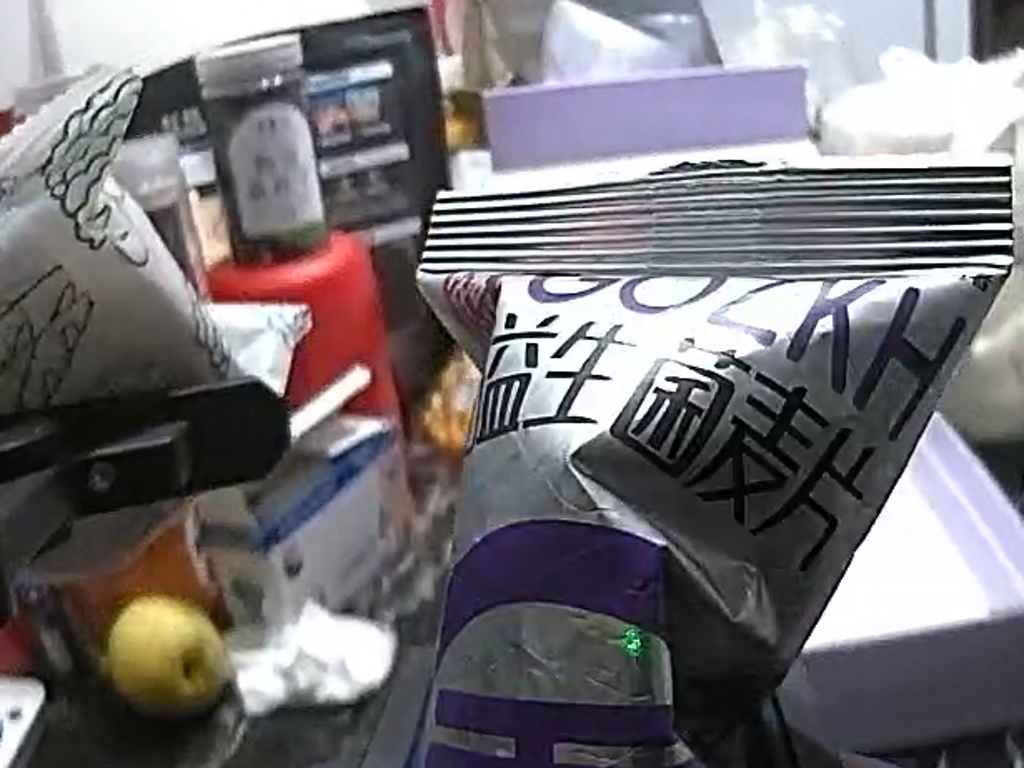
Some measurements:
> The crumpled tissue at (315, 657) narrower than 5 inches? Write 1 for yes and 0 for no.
1
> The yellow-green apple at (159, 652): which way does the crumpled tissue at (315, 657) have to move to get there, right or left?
left
